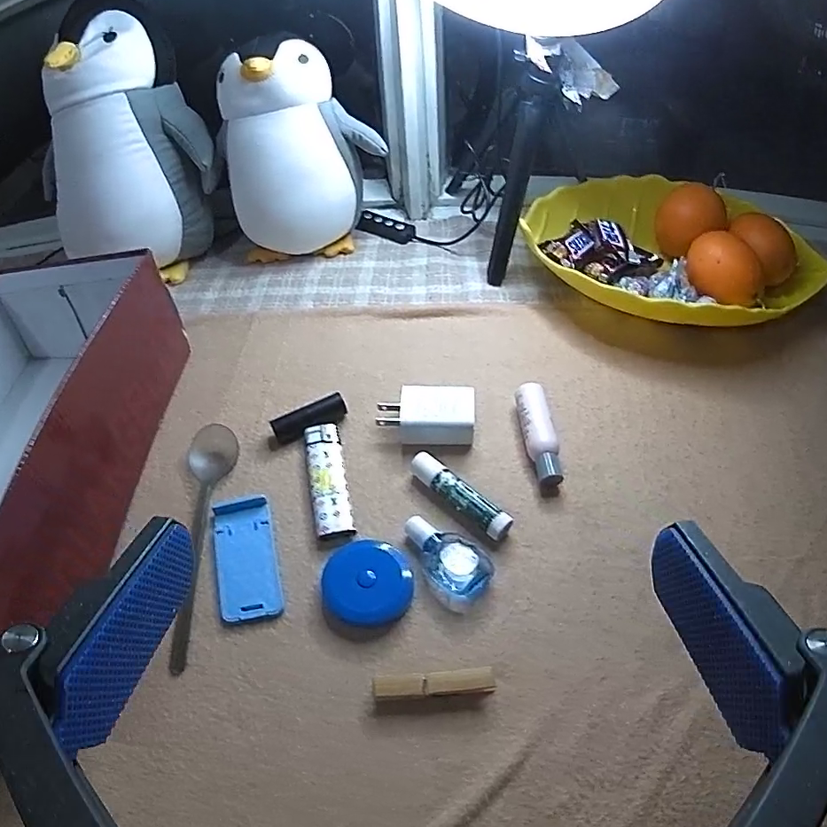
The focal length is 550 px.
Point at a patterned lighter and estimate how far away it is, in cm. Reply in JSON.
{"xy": [326, 480], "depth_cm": 32.5}
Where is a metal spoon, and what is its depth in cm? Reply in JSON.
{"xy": [202, 516], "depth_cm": 31.7}
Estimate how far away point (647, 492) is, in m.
0.318
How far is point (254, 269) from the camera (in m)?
0.516
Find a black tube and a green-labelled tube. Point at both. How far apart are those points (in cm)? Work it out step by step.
Black tube: at (308, 417), depth ≈ 36.0 cm
Green-labelled tube: at (464, 496), depth ≈ 30.8 cm
Offset in the image plane ≈ 10.8 cm
Depth offset = 36.0 − 30.8 = 5.2 cm
Straight-line distance = √(offset in the image plane² + depth offset²) = √(10.8² + 5.2²) = 12.0 cm
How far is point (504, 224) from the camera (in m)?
0.456
